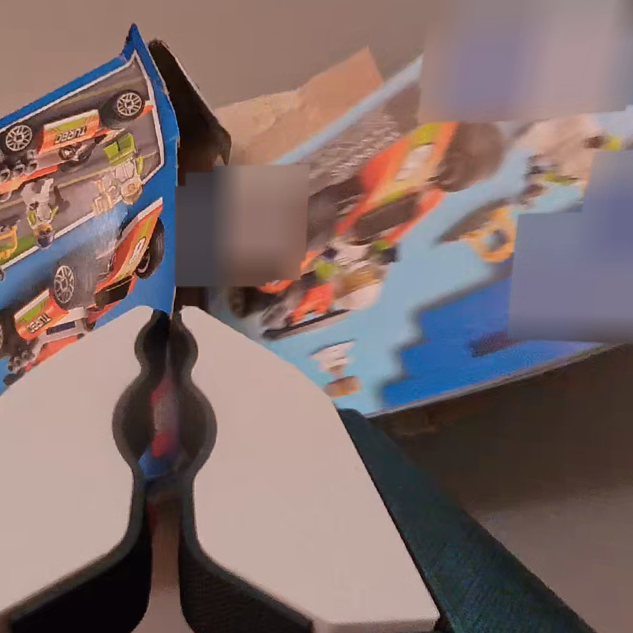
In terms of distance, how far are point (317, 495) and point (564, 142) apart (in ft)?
0.419

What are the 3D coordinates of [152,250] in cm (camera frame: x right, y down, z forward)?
(-4.4, -1.7, 14.7)

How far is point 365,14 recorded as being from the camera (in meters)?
0.280

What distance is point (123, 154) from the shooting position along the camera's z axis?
16.6cm

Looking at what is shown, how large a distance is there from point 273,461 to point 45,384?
41 mm

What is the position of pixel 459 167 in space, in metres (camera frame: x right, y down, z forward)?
(0.037, -0.041, 0.182)

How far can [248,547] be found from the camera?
7.0 cm

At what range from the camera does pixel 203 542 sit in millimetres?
69

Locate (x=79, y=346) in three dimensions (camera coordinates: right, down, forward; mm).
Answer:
(-46, 6, 102)

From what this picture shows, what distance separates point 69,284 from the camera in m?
0.155

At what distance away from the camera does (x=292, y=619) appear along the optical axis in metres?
0.063

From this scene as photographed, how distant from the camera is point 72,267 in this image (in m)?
0.157

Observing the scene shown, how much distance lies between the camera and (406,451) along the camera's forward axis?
216 millimetres

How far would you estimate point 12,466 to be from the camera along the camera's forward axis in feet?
0.239
